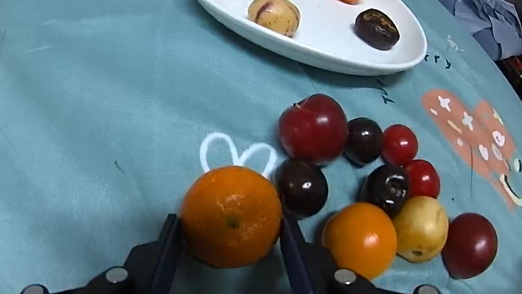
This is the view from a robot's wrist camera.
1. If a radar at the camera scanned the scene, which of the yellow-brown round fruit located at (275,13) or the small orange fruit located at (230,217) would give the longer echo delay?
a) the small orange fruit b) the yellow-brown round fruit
b
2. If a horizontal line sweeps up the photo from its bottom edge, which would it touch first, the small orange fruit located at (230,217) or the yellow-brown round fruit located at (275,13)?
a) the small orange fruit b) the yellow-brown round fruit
a
